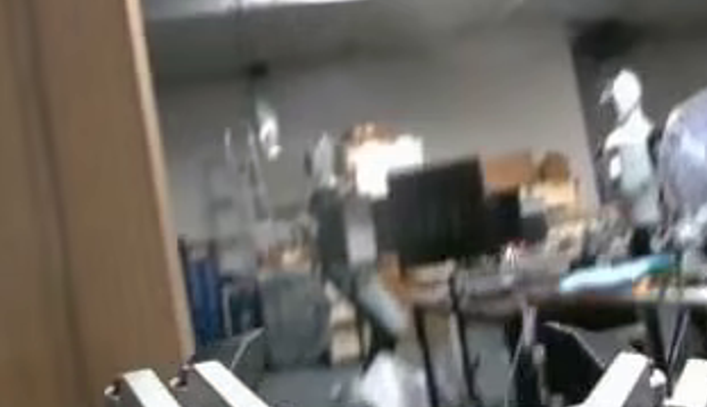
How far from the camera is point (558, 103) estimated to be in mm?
7382

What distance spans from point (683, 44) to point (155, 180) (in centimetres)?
702.1

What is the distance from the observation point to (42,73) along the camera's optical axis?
53.94 inches

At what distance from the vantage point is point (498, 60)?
24.609 ft

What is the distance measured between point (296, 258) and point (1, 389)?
4949mm

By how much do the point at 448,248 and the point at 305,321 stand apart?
159.05 inches

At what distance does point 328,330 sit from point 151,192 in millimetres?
5287

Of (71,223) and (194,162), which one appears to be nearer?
(71,223)

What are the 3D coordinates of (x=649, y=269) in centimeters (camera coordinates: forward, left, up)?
(197.3, -78.9, -17.5)

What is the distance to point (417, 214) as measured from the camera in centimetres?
238.0

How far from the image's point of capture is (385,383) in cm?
335.8

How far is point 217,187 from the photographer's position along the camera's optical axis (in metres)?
8.088

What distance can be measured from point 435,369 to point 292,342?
9.142ft

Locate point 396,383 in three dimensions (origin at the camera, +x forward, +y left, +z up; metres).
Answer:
(3.405, -0.197, -0.805)

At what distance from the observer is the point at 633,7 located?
7.043 meters

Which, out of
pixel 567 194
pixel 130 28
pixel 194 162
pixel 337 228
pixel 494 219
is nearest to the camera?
pixel 130 28

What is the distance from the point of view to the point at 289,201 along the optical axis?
8002 millimetres

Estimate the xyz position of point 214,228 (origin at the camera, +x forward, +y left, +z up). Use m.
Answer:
(8.121, 1.485, -0.261)

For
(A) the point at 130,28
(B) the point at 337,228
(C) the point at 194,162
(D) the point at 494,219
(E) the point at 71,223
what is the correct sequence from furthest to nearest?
(C) the point at 194,162 > (B) the point at 337,228 > (D) the point at 494,219 > (E) the point at 71,223 > (A) the point at 130,28

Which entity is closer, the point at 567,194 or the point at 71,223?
the point at 71,223

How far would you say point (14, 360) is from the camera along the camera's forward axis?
1.346m

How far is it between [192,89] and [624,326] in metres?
5.547
